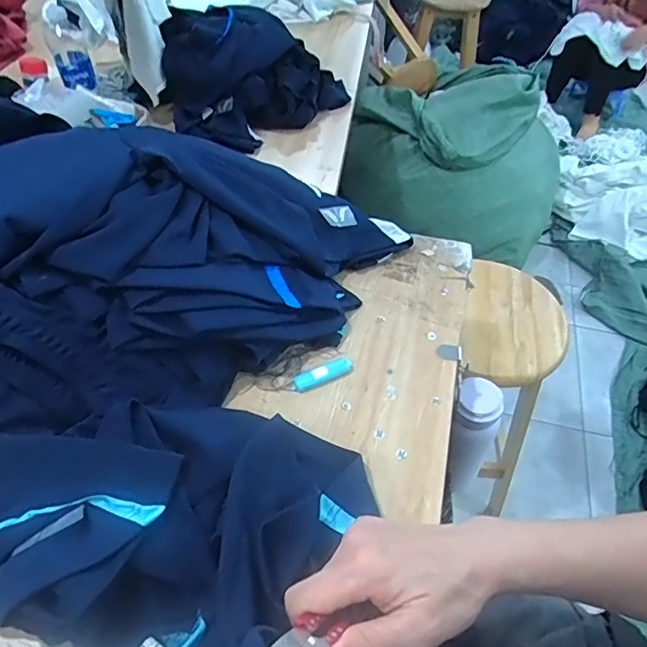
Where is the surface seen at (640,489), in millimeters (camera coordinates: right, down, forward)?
(768, 403, 1272)

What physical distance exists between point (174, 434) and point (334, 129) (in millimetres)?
750

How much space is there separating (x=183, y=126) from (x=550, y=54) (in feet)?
6.181

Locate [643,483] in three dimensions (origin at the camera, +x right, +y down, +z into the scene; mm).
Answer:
(785, 394, 1289)

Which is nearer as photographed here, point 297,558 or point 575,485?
point 297,558

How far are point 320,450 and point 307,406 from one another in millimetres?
73

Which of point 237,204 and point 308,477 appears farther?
point 237,204

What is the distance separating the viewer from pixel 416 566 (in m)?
0.290

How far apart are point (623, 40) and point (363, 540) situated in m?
2.309

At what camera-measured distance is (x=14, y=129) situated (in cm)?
73.9

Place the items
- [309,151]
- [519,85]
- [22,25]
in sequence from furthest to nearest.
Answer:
[519,85], [22,25], [309,151]

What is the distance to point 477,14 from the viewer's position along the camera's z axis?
5.616ft

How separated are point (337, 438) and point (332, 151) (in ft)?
1.993

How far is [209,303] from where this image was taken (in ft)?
1.802

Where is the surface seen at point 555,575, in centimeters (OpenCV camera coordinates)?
(13.6, 14.8, 30.9)

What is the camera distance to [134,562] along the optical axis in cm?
43.5

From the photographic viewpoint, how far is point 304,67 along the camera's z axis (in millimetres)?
994

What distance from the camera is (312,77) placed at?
1006 mm

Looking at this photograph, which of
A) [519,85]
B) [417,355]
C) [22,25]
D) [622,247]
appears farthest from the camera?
[622,247]

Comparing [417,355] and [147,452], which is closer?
[147,452]

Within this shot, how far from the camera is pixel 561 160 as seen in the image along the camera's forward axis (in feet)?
6.790

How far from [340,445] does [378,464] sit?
0.140 feet

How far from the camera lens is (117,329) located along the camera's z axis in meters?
0.523
